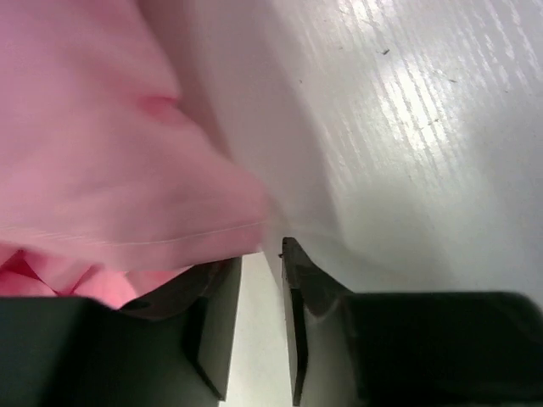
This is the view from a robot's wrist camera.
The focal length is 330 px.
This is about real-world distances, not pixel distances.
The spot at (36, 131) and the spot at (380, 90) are 126mm apart.
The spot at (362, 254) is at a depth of 137mm.
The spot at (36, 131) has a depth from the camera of 117mm.
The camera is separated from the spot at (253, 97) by 153mm.
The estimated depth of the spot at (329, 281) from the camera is 93mm.
